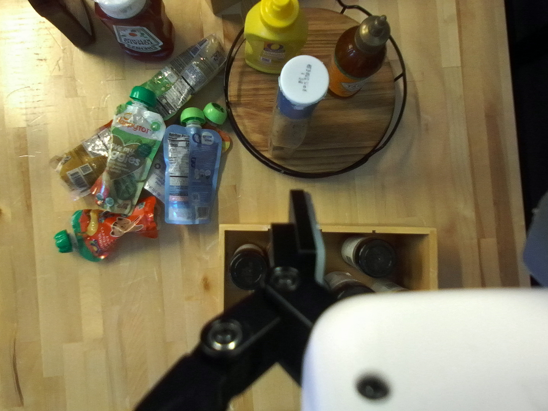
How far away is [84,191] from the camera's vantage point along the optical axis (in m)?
0.525

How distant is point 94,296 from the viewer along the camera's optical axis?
1.784ft

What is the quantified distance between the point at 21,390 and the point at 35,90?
0.412m

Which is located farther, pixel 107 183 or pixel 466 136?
pixel 466 136

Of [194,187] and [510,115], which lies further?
[510,115]

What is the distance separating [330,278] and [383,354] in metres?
0.429

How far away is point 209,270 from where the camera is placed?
555mm

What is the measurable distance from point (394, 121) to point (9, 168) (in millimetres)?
536

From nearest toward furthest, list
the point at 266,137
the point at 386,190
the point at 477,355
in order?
1. the point at 477,355
2. the point at 266,137
3. the point at 386,190

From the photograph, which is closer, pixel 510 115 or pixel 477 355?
pixel 477 355

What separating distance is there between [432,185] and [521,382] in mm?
544

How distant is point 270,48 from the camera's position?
0.454m

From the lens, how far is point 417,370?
7.4cm

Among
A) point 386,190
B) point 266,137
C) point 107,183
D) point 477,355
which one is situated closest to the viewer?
point 477,355

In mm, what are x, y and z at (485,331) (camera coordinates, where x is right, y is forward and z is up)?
(42, 80, -25)

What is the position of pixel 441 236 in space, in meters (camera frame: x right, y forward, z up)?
(0.238, 0.577, -0.043)

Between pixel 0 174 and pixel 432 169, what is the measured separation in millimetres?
602

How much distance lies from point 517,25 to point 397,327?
901 millimetres

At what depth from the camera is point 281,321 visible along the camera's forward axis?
110 millimetres

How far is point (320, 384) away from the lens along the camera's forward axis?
0.250ft

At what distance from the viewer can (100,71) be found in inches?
21.49

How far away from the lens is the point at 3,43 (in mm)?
537

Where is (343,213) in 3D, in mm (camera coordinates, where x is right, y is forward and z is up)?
(98, 568, -11)
